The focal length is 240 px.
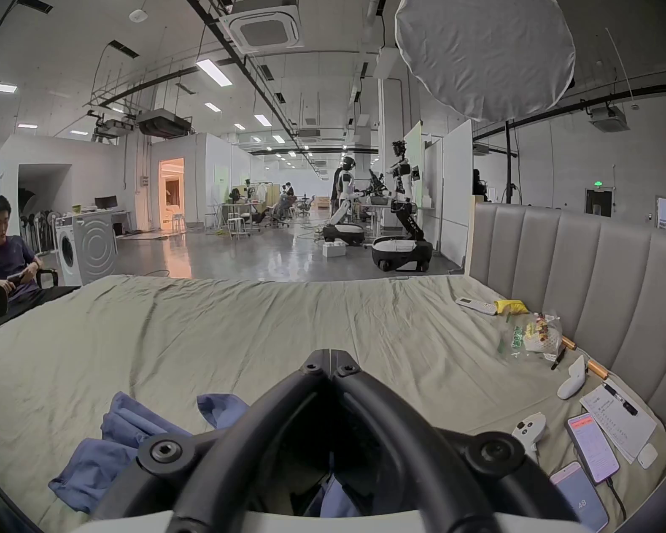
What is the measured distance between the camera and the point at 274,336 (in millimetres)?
612

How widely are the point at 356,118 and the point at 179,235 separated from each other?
628.7cm

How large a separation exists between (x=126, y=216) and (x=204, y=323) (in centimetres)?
754.5

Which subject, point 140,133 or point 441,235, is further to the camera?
point 140,133

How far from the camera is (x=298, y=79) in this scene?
5576mm

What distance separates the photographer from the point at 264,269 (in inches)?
120.06

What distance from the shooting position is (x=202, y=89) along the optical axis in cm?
506.6

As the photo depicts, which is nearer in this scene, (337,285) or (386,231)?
(337,285)

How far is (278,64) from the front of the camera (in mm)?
5016

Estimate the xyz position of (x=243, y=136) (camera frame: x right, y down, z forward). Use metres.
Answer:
(-3.029, -4.334, 6.911)

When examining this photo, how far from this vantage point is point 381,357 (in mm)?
528

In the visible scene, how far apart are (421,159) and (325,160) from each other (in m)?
4.190

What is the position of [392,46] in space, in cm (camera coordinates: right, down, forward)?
(101.1, -364.4, 276.6)

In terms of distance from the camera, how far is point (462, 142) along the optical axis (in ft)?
7.620

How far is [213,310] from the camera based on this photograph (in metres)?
0.730

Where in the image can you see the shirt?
(119, 442)

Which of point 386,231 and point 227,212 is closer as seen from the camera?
point 386,231

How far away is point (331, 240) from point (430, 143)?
8.004 ft
